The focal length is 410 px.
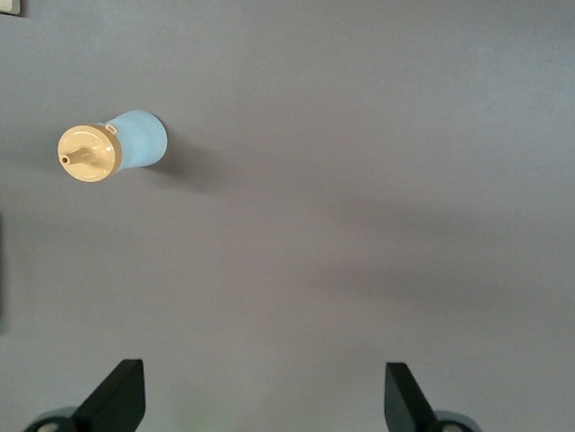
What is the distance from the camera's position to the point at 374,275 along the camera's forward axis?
59.6cm

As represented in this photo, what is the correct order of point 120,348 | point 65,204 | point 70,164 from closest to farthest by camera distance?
point 70,164 → point 65,204 → point 120,348

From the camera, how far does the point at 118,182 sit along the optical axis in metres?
0.55

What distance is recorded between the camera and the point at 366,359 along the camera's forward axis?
0.64m

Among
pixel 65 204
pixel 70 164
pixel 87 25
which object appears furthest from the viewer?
pixel 65 204

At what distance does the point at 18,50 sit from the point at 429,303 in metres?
0.65

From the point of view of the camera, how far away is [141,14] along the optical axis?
0.50 meters

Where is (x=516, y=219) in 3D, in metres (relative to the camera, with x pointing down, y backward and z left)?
(0.005, -0.578, -0.326)

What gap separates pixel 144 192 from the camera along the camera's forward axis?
1.828 feet

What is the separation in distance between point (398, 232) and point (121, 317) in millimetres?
422

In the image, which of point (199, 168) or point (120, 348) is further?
point (120, 348)

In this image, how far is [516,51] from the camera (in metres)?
0.52

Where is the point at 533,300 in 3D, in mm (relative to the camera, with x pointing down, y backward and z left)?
(129, -613, -374)

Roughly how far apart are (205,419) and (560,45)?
74.3 cm

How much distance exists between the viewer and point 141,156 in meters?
0.46

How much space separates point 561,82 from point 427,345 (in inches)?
16.28

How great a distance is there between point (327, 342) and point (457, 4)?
0.49 m

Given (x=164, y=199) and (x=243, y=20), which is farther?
(x=164, y=199)

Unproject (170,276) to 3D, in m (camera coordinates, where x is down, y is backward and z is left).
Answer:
(0.086, -0.591, 0.167)

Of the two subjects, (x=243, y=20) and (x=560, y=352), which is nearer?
(x=243, y=20)

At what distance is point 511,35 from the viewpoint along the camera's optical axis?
1.680 feet

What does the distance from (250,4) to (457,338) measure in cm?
55.7

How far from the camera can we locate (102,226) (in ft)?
1.87
